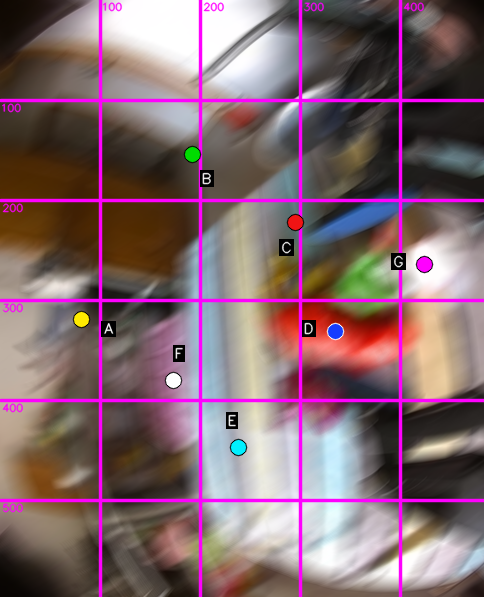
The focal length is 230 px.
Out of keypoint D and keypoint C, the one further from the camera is keypoint C.
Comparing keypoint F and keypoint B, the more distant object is keypoint B.
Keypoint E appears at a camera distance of 27.5 cm.
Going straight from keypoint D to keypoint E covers 23.0 cm.
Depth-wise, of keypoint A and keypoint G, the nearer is keypoint G.
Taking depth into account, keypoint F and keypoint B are 237.7 cm apart.
